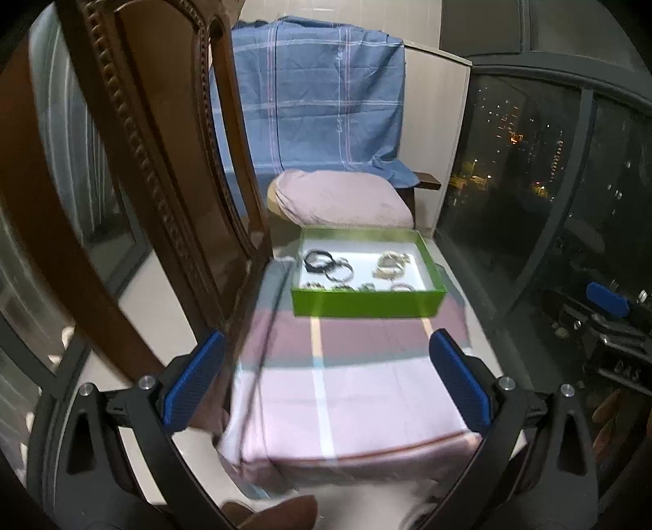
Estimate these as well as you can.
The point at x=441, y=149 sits 114.3 cm from the camera.
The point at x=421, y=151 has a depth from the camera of 115.7 cm.
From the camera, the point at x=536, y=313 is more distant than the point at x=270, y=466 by 38.9 cm.
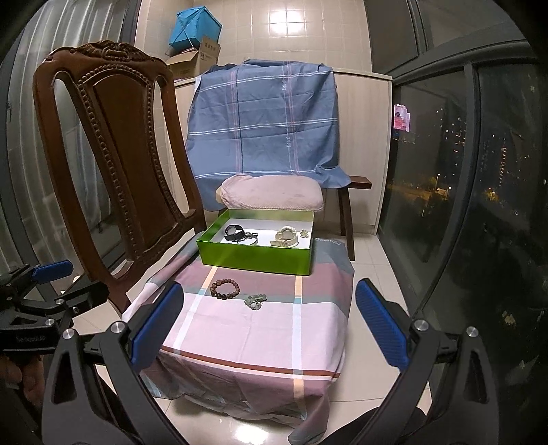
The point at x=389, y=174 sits 120.6 cm from the camera.
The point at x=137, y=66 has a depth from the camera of 33.7 cm.
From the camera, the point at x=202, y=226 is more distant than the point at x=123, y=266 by 27.4 cm.
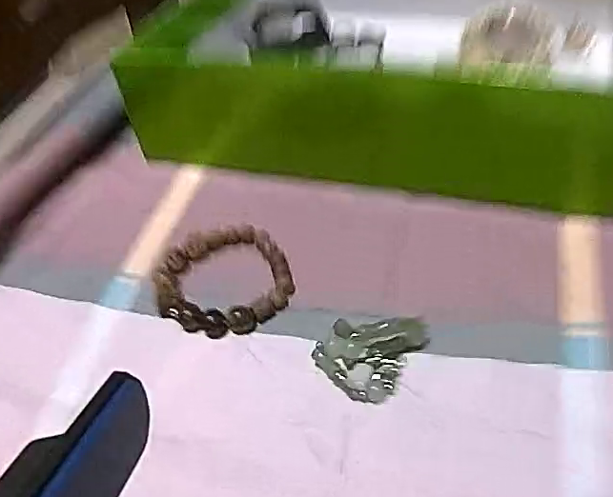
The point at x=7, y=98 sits 30.7 cm from the camera.
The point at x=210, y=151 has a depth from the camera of 31.9 cm.
